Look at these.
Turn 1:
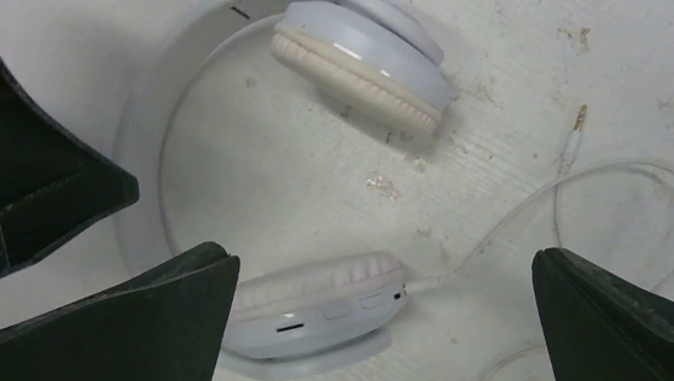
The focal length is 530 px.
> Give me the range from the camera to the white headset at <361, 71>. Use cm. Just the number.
22.4
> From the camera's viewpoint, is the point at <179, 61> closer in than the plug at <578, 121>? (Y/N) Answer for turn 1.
N
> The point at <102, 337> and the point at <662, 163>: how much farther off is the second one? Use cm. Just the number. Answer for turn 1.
17.0
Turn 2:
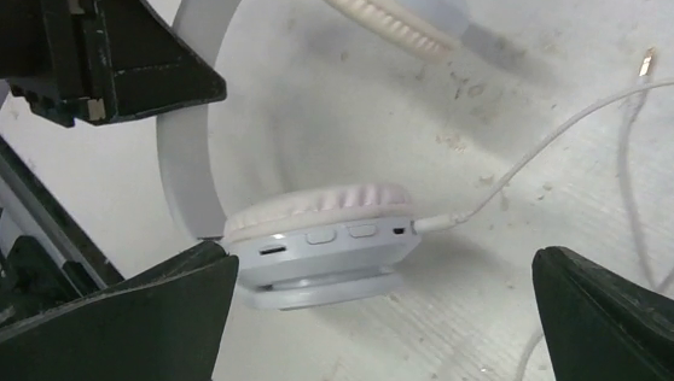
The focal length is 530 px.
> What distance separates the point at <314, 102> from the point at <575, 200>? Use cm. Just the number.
18.6
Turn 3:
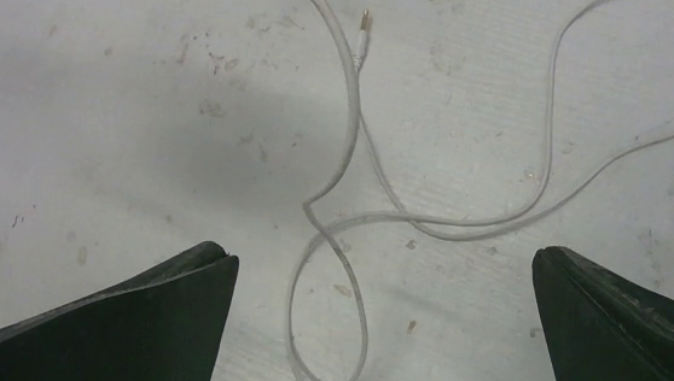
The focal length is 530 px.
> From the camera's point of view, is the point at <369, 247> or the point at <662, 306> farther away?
point at <369, 247>
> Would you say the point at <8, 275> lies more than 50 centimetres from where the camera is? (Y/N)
N
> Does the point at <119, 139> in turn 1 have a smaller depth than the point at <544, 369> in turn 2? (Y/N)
N
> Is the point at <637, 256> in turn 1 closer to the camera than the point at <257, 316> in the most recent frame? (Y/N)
Y
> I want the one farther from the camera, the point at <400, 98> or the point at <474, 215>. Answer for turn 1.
point at <474, 215>
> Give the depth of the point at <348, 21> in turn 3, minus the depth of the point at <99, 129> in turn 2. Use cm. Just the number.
-16.0
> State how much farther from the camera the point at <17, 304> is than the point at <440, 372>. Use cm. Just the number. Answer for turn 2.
14.6
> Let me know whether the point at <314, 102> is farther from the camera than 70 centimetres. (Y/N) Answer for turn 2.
N
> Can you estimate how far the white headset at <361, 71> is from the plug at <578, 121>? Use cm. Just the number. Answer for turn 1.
12.5
